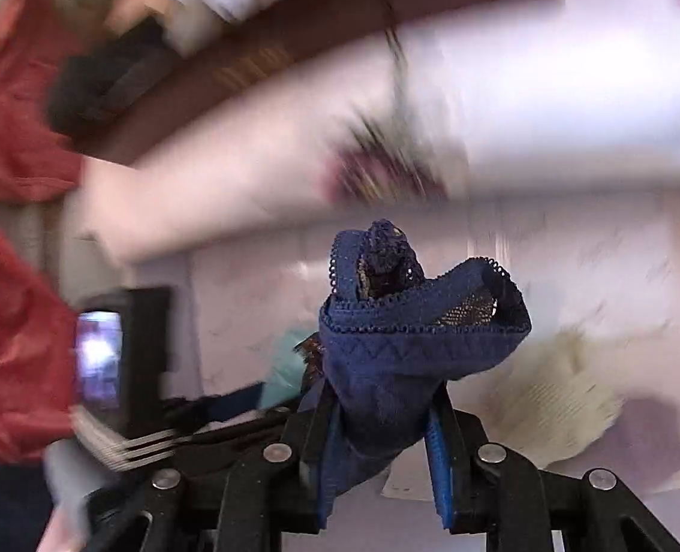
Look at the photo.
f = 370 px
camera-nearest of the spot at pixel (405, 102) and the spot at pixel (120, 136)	the spot at pixel (405, 102)
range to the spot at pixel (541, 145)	3.8 in
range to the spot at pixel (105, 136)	6.5 in
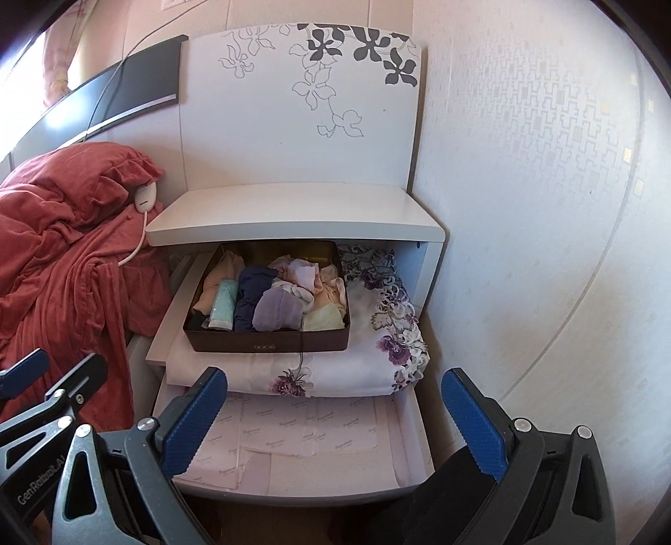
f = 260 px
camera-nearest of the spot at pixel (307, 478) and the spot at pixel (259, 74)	the spot at pixel (307, 478)
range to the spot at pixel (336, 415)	16.3 in
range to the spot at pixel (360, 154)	20.1 in
